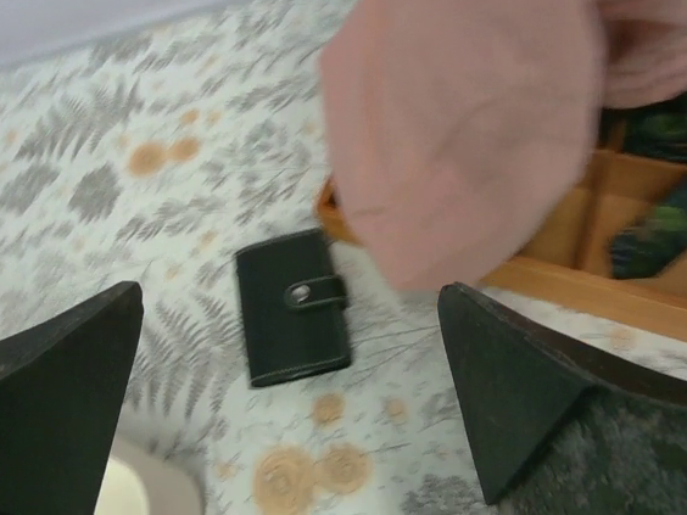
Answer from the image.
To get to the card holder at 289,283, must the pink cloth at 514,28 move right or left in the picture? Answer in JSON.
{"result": "left"}
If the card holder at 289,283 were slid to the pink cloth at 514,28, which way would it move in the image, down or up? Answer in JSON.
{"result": "up"}
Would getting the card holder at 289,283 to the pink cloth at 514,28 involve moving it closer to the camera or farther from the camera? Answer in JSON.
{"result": "closer"}
